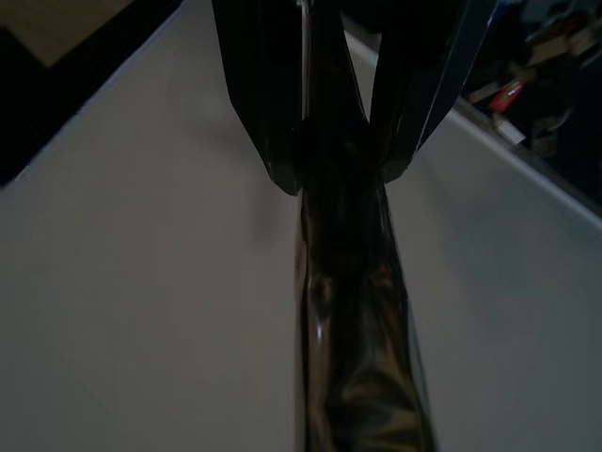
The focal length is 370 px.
What is the distance between the camera and pixel (x=190, y=225)? (Unit: inches)

10.9 inches.

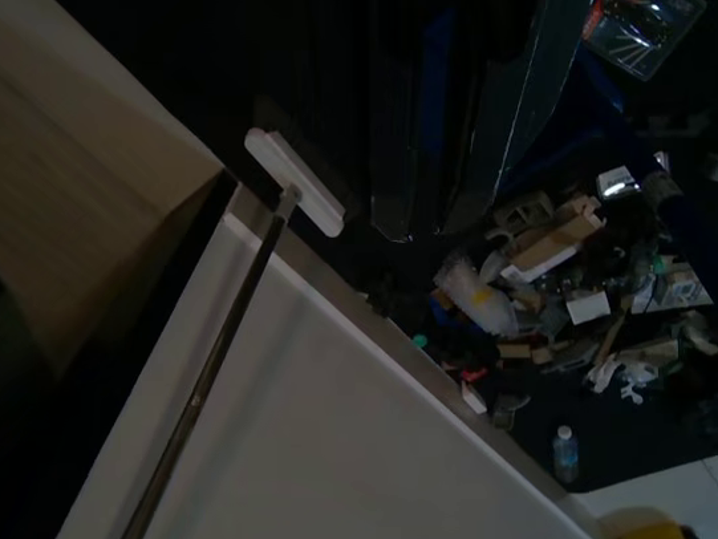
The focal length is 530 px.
What is the distance between the camera and pixel (x=191, y=222)? (Unit: inches)

31.9 inches.

